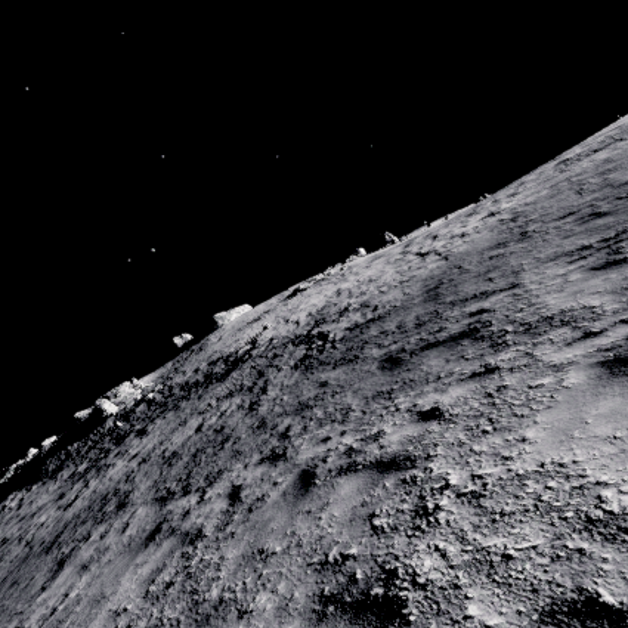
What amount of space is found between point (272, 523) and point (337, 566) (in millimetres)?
2065

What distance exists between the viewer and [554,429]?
3.99 m

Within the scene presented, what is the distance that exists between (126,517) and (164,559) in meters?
4.95

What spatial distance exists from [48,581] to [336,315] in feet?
45.4

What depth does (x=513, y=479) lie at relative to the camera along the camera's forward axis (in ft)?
11.8

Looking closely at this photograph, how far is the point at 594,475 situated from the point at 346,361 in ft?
31.1

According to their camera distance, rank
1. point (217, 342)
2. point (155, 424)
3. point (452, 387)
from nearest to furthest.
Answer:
point (452, 387), point (155, 424), point (217, 342)

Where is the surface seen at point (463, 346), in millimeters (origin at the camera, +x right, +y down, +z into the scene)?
(2494, 592, 8173)

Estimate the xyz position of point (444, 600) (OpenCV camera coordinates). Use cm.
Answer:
(76, 171, 275)

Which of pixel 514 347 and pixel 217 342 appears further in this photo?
pixel 217 342

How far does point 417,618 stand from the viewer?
108 inches

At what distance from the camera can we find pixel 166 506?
401 inches

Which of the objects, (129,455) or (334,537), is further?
(129,455)

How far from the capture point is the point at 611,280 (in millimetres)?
7110

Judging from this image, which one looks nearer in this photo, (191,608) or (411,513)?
(411,513)

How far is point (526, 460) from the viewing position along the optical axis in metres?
3.76

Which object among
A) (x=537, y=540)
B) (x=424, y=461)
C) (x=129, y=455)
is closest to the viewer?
(x=537, y=540)

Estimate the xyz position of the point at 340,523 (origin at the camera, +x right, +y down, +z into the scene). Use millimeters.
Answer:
(248, 2074, 4534)

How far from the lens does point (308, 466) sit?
22.9 feet

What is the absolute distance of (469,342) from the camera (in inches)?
323

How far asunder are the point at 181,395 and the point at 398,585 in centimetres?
2911

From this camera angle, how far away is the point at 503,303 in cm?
919

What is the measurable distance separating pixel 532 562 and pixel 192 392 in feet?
88.1
